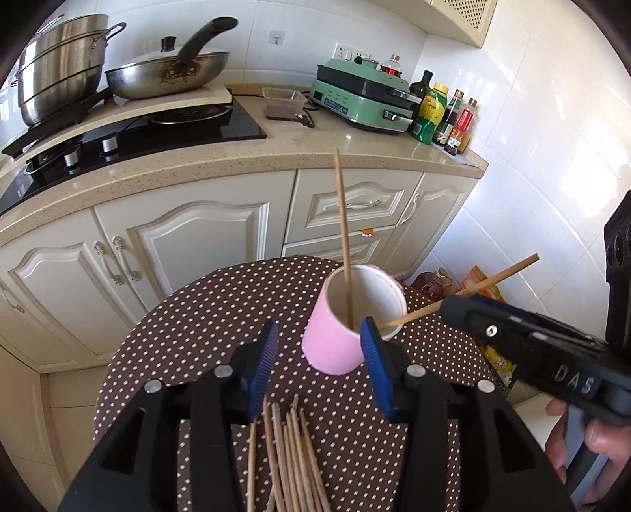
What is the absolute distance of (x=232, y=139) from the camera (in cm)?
39.9

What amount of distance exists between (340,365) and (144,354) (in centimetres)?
22.6

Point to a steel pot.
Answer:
(59, 91)

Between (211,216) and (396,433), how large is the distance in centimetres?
47.2

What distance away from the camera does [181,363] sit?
0.224 metres

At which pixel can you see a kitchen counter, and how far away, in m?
[276, 158], 0.398 m

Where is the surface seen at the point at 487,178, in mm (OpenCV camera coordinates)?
(691, -345, 765)

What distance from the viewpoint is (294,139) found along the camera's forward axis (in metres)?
0.454

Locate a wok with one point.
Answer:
(170, 75)

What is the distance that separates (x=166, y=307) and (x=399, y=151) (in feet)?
2.047

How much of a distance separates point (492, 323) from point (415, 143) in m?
0.753

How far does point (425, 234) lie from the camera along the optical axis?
96.3 cm

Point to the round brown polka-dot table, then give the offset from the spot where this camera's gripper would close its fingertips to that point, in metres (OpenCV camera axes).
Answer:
[189,335], offset (-0.150, 0.050, 0.118)

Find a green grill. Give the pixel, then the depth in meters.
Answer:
(367, 99), 0.526 meters

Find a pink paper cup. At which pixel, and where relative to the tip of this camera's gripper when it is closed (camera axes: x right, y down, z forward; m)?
(342, 340), offset (0.021, 0.029, 0.064)

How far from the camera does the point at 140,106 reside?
0.299 metres

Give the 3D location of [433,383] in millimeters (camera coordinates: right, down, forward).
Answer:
(38, 40, 67)

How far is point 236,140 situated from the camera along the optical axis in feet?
1.322

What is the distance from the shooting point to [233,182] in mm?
404

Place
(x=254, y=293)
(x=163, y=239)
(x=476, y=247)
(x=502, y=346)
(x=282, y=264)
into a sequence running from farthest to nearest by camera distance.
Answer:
1. (x=476, y=247)
2. (x=163, y=239)
3. (x=282, y=264)
4. (x=254, y=293)
5. (x=502, y=346)

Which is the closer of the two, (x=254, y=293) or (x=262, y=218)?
(x=254, y=293)

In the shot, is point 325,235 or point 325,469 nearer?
point 325,469

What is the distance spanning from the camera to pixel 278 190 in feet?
1.540
